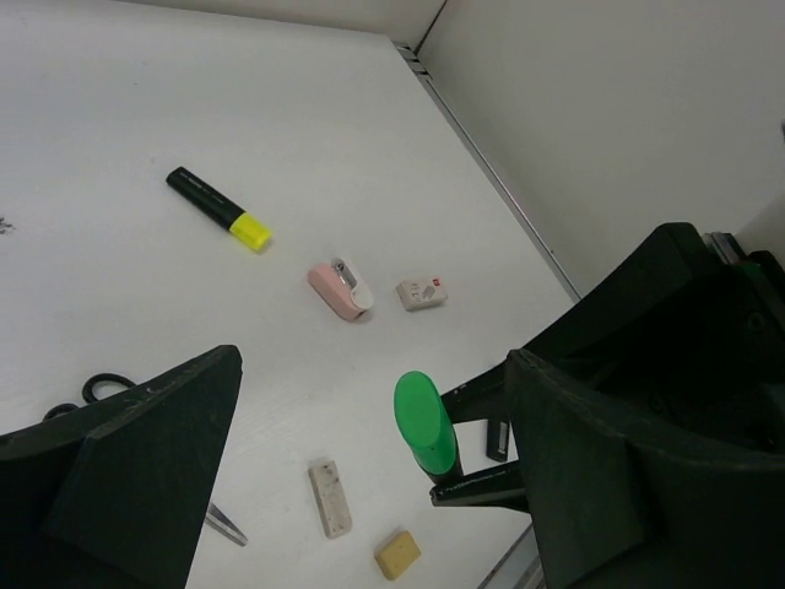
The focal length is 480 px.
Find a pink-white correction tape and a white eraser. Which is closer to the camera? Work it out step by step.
Pink-white correction tape: pixel (340, 291), depth ≈ 45.7 cm
White eraser: pixel (420, 296), depth ≈ 52.3 cm
Depths: 45.7 < 52.3
Answer: pink-white correction tape
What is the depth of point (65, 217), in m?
0.376
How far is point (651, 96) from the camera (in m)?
0.659
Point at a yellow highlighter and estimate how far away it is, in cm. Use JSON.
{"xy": [222, 209], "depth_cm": 44.1}
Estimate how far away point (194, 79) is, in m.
0.519
